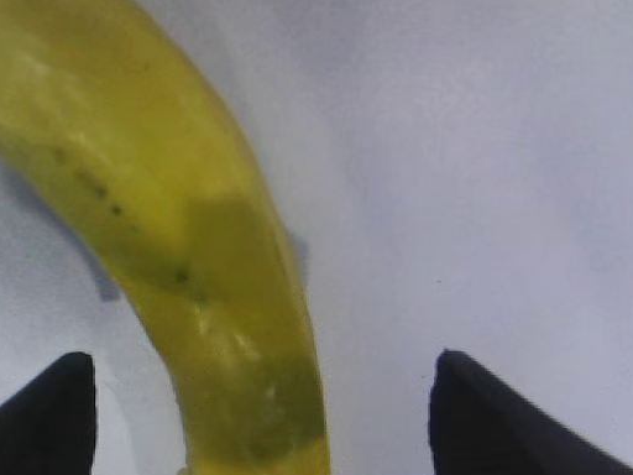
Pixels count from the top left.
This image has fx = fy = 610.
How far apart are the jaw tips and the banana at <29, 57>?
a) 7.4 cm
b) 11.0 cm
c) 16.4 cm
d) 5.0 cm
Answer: a
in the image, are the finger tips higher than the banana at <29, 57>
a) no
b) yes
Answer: a
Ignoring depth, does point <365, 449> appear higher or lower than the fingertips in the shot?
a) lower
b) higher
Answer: a
